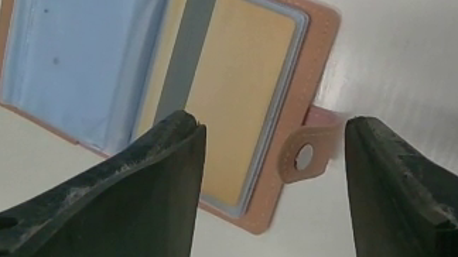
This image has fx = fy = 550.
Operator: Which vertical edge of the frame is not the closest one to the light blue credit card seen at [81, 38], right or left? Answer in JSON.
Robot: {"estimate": "right"}
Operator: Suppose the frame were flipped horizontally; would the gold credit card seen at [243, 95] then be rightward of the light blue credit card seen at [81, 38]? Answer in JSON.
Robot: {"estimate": "no"}
